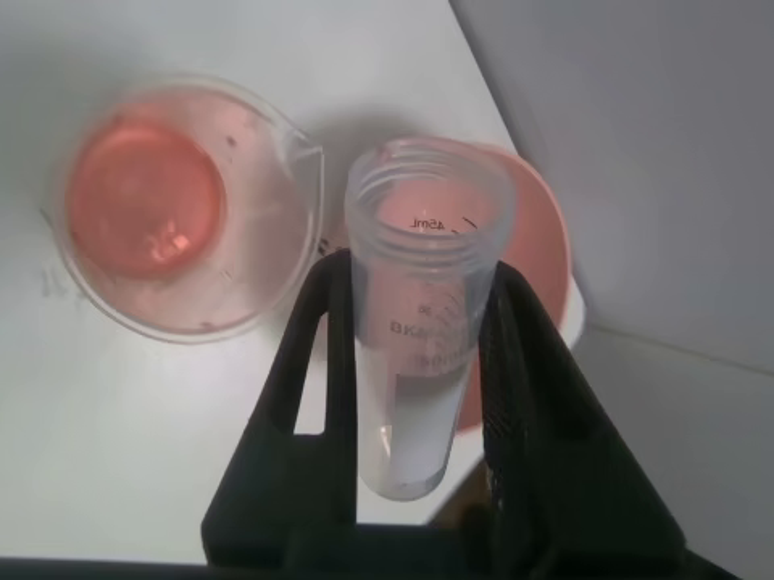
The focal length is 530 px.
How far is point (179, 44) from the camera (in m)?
0.238
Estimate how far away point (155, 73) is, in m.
0.235
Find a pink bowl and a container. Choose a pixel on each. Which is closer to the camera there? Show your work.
Pink bowl: at (544, 242), depth ~ 30.0 cm
Container: at (173, 203), depth ~ 24.6 cm
Comparison: 24.6 < 30.0
Closer to the camera: container
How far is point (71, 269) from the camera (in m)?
0.231
